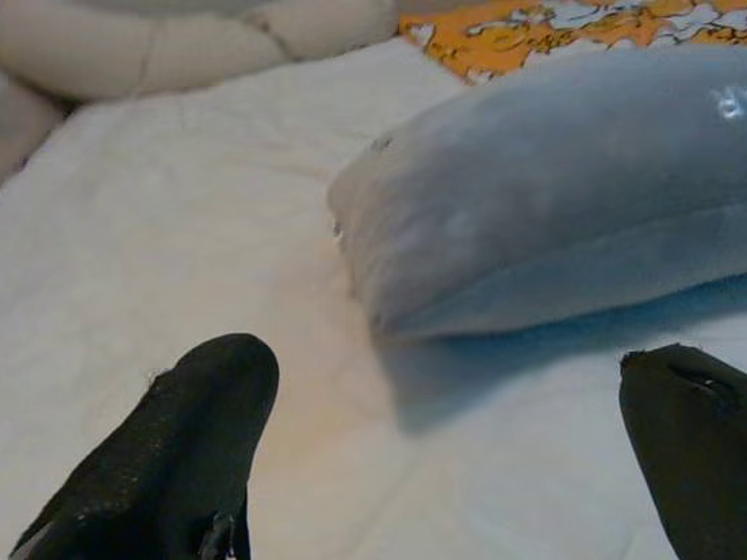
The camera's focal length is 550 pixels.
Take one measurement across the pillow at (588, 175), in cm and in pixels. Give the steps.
Real size: about 15.4 cm
Endpoints: (563, 59), (617, 305)
Size in pixels = sqrt((617 - 563)^2 + (305 - 59)^2) = 252 px
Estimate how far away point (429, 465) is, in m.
0.326
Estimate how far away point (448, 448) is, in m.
0.333
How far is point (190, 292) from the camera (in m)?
0.500
